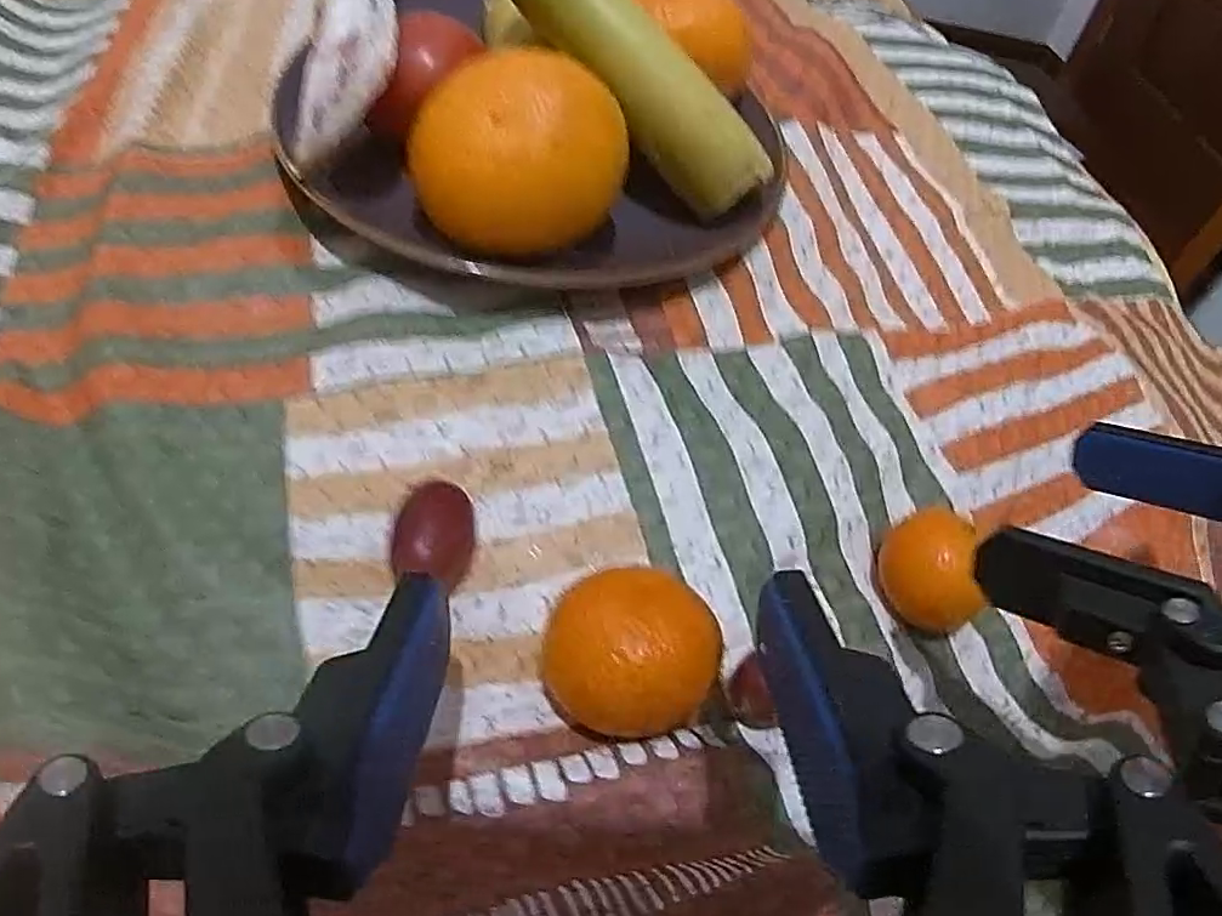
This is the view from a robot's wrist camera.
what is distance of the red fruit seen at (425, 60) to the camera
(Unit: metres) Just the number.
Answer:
0.22
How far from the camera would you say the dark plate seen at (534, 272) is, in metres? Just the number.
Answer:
0.21
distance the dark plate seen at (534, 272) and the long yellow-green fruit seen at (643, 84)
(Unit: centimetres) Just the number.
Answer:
8
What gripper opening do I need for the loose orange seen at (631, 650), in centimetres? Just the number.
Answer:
4
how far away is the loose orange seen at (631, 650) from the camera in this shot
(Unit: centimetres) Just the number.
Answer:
14
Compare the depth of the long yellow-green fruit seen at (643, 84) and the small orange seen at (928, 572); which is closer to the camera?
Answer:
small orange
